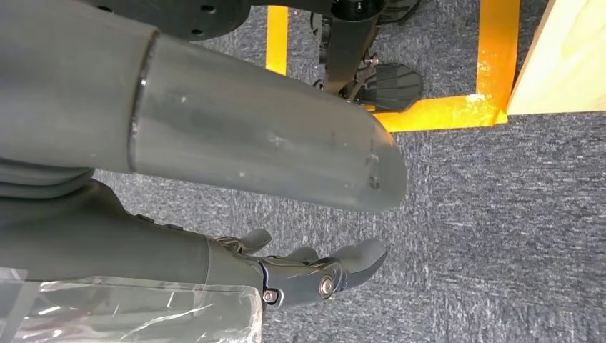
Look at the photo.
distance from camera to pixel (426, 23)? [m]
0.574 metres from the camera.

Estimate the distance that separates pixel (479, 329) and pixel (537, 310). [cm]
They're about 9.2 centimetres apart.

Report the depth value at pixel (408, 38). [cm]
Somewhere near 58.9 centimetres.

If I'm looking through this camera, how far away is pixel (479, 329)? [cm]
About 51.5 centimetres from the camera.

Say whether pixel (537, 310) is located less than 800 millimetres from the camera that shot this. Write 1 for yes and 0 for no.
1

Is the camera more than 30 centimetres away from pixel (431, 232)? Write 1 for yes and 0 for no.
1

